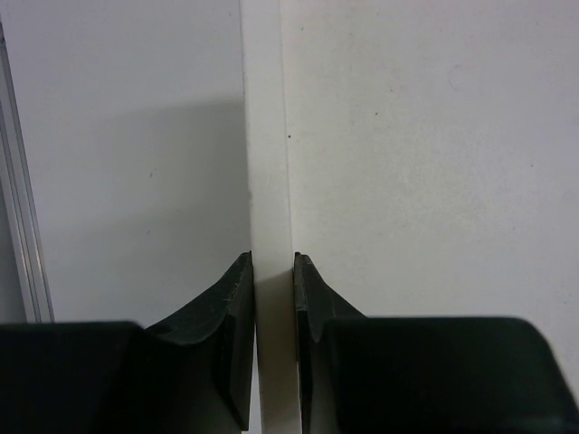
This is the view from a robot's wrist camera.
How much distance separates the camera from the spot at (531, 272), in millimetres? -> Approx. 162 millimetres
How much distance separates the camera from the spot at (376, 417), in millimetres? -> Approx. 29 millimetres
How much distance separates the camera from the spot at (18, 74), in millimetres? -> Approx. 389 millimetres
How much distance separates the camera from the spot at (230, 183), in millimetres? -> Approx. 393 millimetres
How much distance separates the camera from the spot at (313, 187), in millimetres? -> Approx. 157 millimetres
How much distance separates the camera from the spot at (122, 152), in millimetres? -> Approx. 391 millimetres
